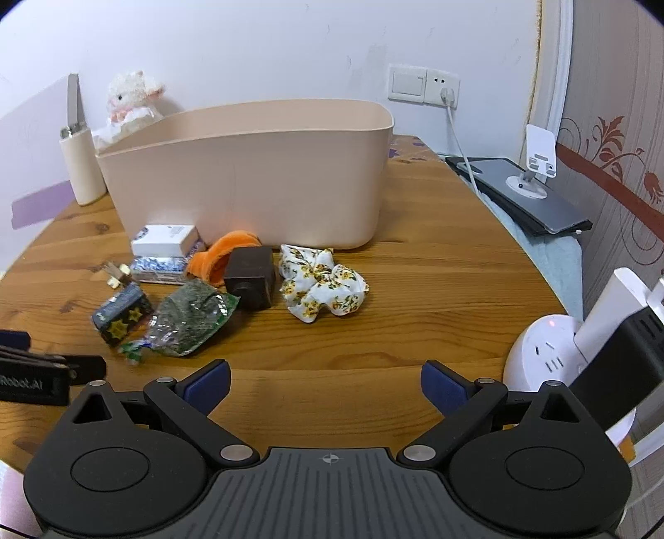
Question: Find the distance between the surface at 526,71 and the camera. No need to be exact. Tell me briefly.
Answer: Roughly 53 centimeters.

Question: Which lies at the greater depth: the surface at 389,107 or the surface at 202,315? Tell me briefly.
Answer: The surface at 389,107 lies farther out.

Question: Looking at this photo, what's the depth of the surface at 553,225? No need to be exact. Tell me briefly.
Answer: I'd estimate 46 centimeters.

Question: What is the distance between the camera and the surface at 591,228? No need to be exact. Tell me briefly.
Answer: The depth is 53 centimeters.

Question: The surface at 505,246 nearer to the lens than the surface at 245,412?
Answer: Nope.

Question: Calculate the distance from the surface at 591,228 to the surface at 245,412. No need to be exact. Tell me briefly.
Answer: ~80 centimeters

